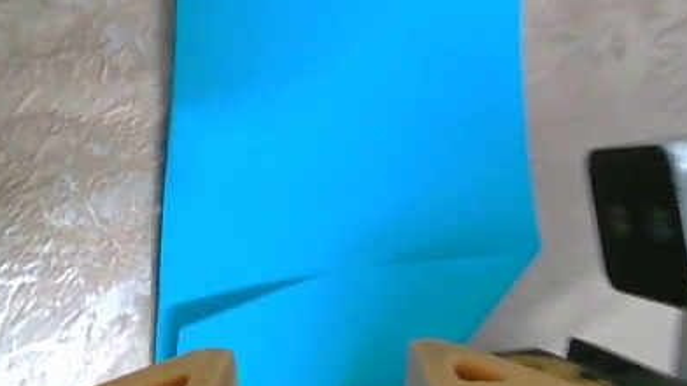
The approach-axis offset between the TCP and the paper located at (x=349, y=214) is 6 centimetres.
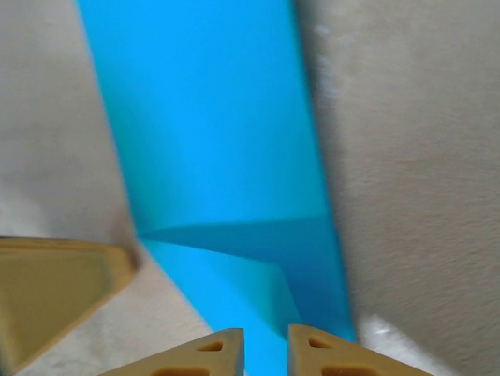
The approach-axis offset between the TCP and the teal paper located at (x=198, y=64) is 6 centimetres.
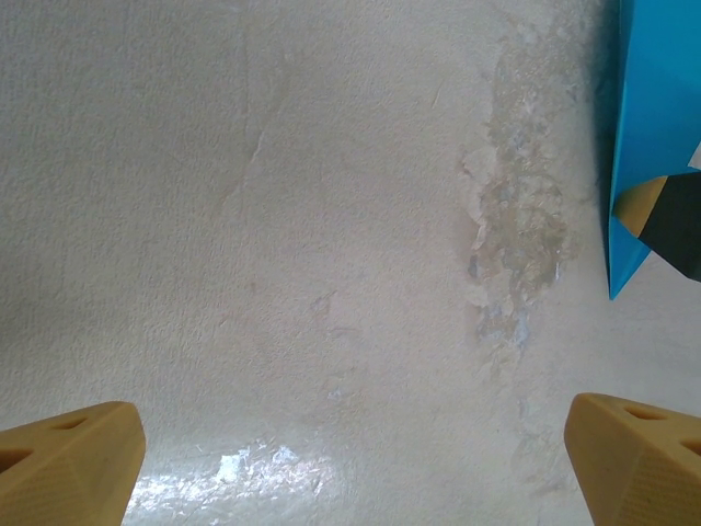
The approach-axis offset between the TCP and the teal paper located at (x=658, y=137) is 20 centimetres.
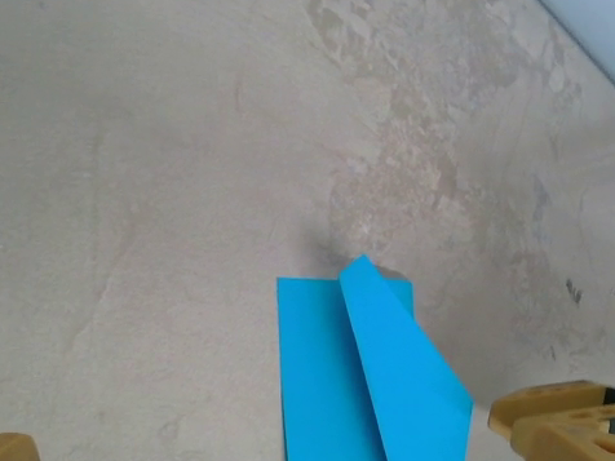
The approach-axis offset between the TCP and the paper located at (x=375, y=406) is 12 centimetres.
